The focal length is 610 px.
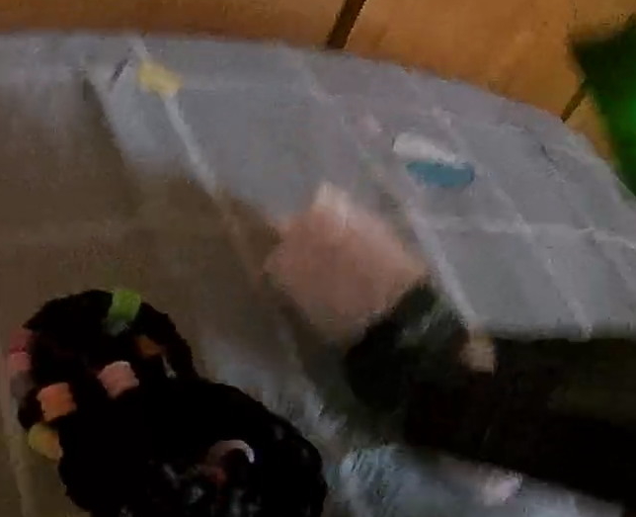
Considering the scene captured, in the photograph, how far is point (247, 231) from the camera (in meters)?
0.257

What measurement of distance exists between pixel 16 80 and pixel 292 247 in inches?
6.45

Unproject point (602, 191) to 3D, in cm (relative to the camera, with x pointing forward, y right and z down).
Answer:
(52.3, 26.7, -7.4)

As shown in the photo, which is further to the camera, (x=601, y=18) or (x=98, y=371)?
(x=601, y=18)

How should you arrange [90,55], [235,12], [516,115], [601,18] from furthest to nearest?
1. [601,18]
2. [516,115]
3. [235,12]
4. [90,55]

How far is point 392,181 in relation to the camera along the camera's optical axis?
34.0cm

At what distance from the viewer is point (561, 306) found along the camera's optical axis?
34.4 cm

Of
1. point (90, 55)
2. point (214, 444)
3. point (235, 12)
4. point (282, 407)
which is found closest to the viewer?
point (214, 444)

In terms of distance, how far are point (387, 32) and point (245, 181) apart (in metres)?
0.273

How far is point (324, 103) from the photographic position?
368 mm

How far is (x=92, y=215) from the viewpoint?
22.5 cm

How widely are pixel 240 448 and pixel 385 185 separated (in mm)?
249

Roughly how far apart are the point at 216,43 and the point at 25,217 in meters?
0.201

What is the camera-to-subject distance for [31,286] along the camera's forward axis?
0.190m

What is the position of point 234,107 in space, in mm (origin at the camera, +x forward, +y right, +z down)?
(320, -41, -82)

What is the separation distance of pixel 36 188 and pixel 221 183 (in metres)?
0.083

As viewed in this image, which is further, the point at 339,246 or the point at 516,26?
the point at 516,26

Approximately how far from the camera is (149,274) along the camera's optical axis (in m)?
0.217

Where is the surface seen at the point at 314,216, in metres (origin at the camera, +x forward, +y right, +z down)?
(0.224, -0.001, -0.015)

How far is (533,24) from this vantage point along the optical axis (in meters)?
0.554

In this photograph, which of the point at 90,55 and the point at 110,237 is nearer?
the point at 110,237

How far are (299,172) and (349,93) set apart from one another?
0.116 m

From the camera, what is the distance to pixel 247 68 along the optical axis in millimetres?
356
